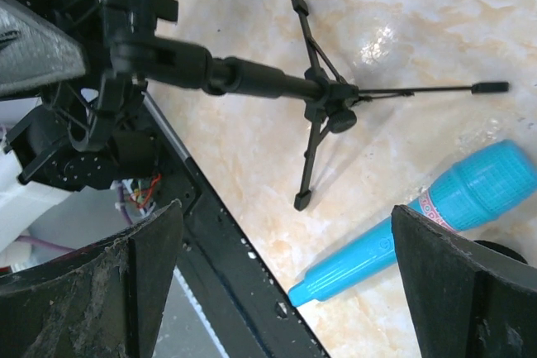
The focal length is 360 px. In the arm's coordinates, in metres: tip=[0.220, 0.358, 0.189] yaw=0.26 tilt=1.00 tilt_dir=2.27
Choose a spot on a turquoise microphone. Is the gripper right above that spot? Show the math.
Turquoise microphone: at (491, 180)
Where the gripper would land: (403, 187)
Offset right in the image ≈ 0.068 m
Offset up in the image ≈ 0.010 m
Image right, in the arm's axes = (cos(yaw), sin(yaw)) = (cos(0.26), sin(0.26)) = (0.966, 0.257)
Image up, in the arm's axes = (-sin(yaw), cos(yaw)) = (-0.257, 0.966)
Move = offset right × image right + offset up × image up = 0.068 × (0.966, 0.257) + 0.010 × (-0.257, 0.966) = (0.063, 0.027) m
Goal = tip + move = (0.220, 0.358) + (0.063, 0.027) = (0.283, 0.385) m
Distance to move = √(0.063² + 0.027²) = 0.069 m
Lined up (within 0.02 m)? 0.069 ≥ 0.02, so no
